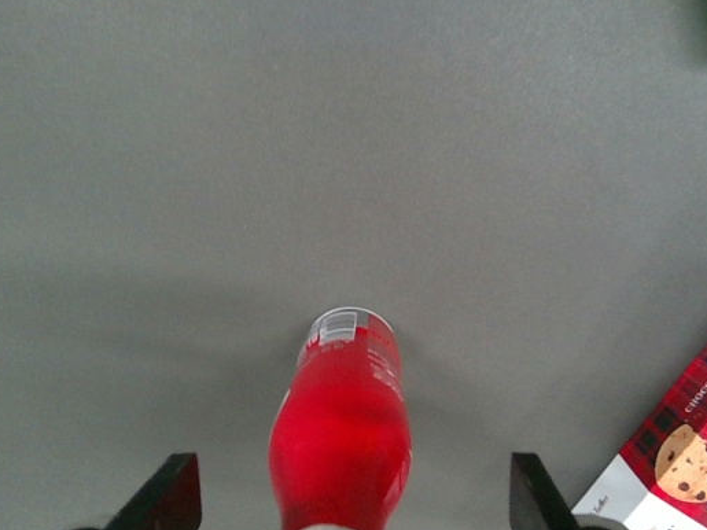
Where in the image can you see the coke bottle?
[343,453]

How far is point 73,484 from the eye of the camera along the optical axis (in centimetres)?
31.6

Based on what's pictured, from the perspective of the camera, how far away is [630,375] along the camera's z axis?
293mm

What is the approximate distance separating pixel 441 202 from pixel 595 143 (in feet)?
0.281

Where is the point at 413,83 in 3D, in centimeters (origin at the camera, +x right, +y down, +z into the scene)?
(3.1, -9.2, 26.8)

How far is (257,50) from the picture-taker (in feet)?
0.880

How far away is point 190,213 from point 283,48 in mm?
97

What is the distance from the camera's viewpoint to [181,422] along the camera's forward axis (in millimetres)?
306

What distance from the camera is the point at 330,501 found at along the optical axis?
0.149 metres

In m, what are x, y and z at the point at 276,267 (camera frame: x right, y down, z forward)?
(-0.041, 0.001, 0.288)

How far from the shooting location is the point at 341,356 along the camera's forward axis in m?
0.222

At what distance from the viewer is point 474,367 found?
0.968ft

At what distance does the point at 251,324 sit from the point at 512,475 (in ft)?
0.634

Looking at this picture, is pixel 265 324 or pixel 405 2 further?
pixel 265 324

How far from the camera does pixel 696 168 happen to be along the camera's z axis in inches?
10.65

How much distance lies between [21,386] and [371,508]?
247 millimetres

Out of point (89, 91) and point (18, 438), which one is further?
point (18, 438)
